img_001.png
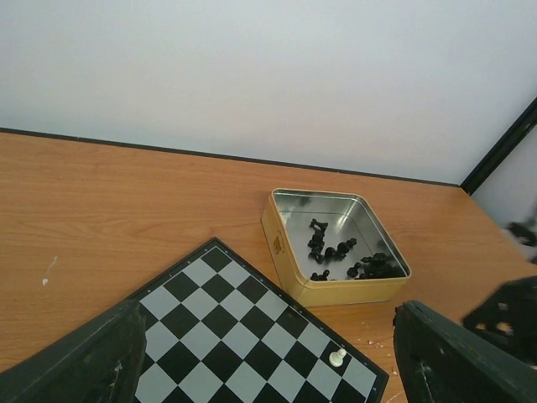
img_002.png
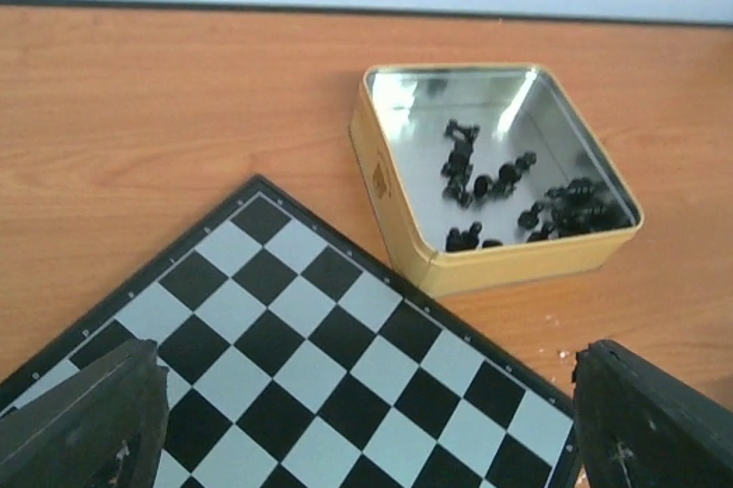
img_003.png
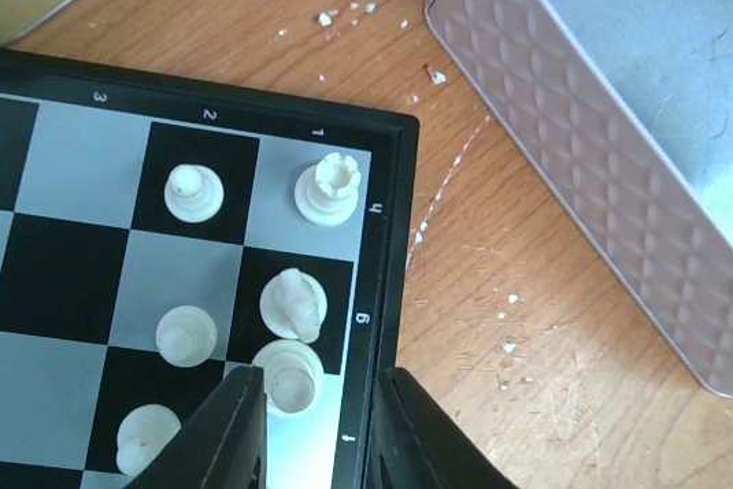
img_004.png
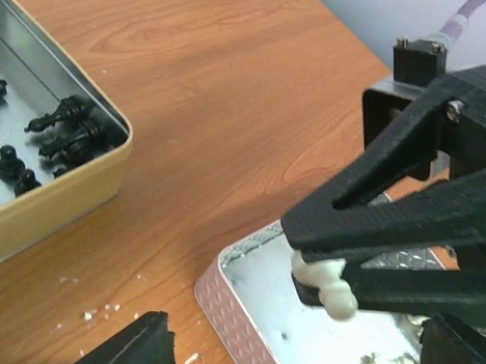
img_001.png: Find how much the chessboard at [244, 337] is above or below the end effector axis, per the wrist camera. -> 220 mm down
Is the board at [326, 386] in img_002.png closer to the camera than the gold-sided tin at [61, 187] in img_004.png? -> No
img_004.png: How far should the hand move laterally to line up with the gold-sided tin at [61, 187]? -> 131 mm left
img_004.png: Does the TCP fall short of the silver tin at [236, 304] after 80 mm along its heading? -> Yes
